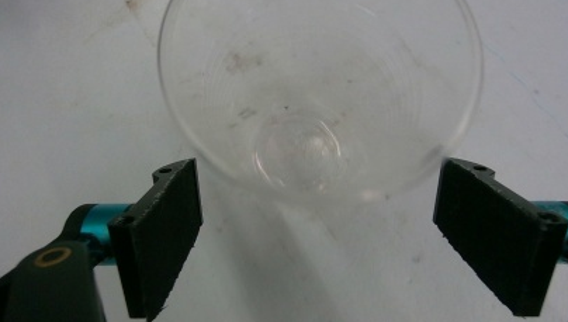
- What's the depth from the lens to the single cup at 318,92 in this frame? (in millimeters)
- ~165 mm
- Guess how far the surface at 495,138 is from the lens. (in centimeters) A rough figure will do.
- ~16 cm
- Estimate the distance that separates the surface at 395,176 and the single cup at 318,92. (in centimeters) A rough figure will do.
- ~6 cm
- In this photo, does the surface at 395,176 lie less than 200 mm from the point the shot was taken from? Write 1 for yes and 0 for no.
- 1
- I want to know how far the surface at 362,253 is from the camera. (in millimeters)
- ~145 mm
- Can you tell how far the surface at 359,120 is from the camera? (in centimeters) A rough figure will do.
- ~16 cm
